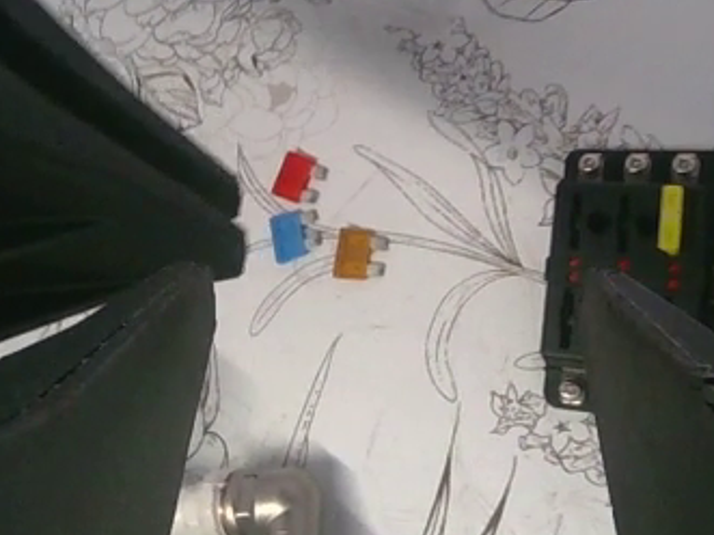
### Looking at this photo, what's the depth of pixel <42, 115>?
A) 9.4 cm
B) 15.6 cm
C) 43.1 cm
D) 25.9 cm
B

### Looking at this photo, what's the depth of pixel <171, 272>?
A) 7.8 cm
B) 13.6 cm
B

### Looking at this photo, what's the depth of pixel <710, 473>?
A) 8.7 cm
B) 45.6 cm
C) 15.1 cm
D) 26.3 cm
A

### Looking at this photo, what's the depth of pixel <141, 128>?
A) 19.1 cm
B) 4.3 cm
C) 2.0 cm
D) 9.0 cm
A

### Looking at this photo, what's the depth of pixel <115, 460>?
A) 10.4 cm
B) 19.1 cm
A

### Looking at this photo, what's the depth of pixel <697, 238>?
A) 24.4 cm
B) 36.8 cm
A

